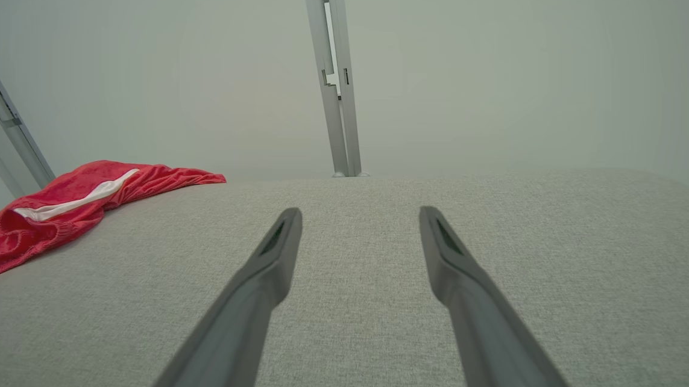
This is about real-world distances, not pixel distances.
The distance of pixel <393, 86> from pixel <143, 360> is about 64.9 centimetres.
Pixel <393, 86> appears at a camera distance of 68.1 centimetres.
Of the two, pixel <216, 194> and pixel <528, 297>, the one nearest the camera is pixel <528, 297>.
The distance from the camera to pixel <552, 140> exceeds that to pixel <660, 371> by 50.3 centimetres.
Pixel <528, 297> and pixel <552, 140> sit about 59.4 centimetres from each other.
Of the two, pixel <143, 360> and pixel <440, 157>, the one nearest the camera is pixel <143, 360>.
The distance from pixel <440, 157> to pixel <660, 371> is 60.6 centimetres.
